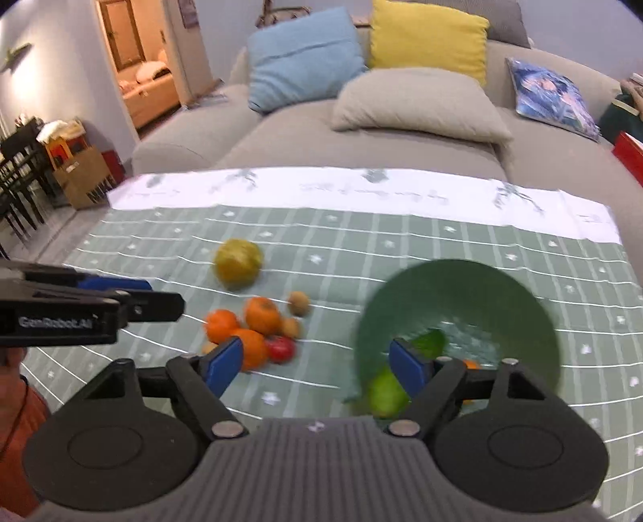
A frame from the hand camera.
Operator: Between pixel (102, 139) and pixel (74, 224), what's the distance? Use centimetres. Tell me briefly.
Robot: Straight-line distance, pixel (102, 139) to pixel (74, 224): 69.2 cm.
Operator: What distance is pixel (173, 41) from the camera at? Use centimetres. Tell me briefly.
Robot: The distance from the camera to pixel (173, 41) is 194.1 cm.
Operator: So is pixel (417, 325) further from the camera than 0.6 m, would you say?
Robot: No.
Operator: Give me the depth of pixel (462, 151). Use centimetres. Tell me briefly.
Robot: The distance from the camera to pixel (462, 151) is 59.7 cm.
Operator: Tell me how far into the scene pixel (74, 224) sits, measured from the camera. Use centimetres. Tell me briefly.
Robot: The z-distance from the camera to pixel (74, 224) is 154.4 cm.
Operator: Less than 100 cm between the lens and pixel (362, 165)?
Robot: Yes.
